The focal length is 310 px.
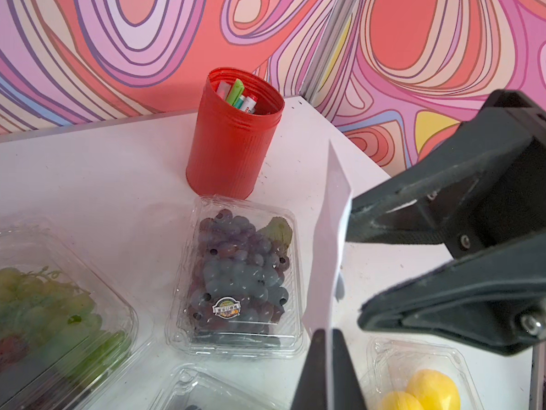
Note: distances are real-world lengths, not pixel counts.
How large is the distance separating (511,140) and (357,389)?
4.01 inches

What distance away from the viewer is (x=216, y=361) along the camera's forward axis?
0.349 metres

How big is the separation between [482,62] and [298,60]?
16.79 inches

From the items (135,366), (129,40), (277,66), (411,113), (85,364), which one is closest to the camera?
(85,364)

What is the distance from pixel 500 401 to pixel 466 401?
0.142m

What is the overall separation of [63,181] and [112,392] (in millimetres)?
250

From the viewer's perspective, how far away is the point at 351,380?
75mm

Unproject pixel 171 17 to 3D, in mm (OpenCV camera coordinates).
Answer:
(-156, -280, 497)

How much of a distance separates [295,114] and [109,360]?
58.5 cm

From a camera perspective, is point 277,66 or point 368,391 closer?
point 368,391

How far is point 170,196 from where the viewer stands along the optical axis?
47.0cm

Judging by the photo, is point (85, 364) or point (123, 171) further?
point (123, 171)

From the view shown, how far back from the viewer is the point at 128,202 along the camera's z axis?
0.442m

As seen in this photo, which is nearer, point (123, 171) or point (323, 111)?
point (123, 171)

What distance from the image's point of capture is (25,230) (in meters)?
0.381

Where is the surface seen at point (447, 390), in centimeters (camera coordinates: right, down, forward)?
(19.4, 19.1, 33.1)

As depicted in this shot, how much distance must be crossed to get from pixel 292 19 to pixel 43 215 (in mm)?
555

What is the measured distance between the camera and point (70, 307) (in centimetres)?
30.8

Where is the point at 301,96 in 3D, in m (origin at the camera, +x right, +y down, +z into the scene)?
(0.087, -0.297, 0.865)

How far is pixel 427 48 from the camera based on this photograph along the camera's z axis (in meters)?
0.604

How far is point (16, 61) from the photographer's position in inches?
16.72

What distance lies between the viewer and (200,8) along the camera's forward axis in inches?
20.25

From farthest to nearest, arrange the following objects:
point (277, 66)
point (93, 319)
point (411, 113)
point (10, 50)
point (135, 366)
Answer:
point (277, 66) > point (411, 113) > point (10, 50) > point (135, 366) > point (93, 319)
